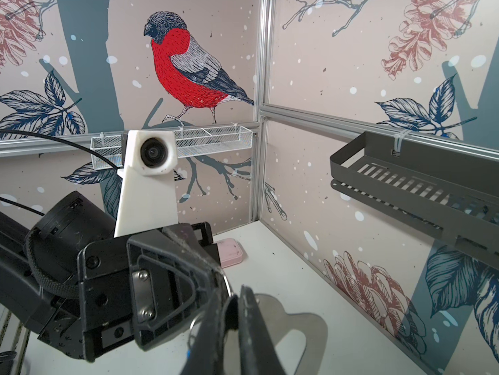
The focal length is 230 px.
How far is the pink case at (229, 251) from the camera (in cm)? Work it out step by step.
True size ≈ 8.6 cm
Endpoints: (225, 238), (233, 264)
Size in pixels = sqrt((233 - 225)^2 + (264 - 238)^2) = 27 px
Distance from the camera = focal length * true size / size in pixels = 230 * 8.6 / 27 = 73.3 cm
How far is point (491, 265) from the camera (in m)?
0.278
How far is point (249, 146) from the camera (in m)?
0.743
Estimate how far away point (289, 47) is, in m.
0.691
